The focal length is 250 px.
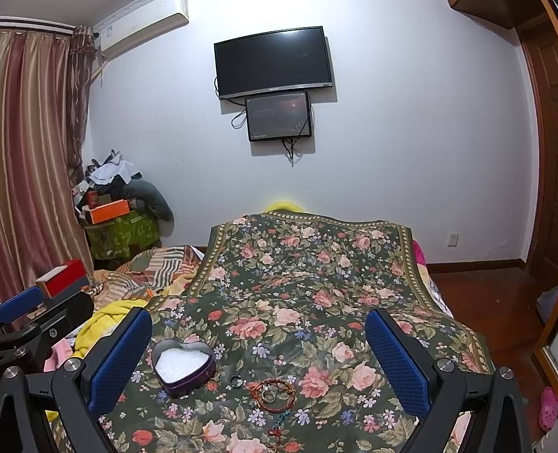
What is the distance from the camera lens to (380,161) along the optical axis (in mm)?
1476

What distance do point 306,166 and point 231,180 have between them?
20.26 inches

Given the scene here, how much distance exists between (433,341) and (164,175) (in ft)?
6.195

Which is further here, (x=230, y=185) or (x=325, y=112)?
(x=230, y=185)

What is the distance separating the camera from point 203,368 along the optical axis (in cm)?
31.1

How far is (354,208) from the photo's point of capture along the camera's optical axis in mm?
1599

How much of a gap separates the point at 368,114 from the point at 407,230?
877 millimetres

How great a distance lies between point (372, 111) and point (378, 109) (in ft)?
0.150

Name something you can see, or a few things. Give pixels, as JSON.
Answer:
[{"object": "dark ring", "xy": [235, 380]}, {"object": "gold ring", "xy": [273, 445]}, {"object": "red beaded bracelet", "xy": [273, 392]}]

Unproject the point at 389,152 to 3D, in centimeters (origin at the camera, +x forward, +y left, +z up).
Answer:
(144.5, -69.9, 46.4)

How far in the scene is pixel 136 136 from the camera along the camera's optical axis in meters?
1.685

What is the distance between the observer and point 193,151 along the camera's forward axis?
166.1cm

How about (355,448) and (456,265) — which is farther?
(456,265)

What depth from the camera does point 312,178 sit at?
1.592 meters

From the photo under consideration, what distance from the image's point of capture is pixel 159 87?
1548mm

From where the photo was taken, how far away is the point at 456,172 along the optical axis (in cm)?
137.8

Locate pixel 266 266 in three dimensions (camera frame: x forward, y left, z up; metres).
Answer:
(0.797, 0.040, -0.125)

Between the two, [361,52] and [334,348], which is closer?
[334,348]
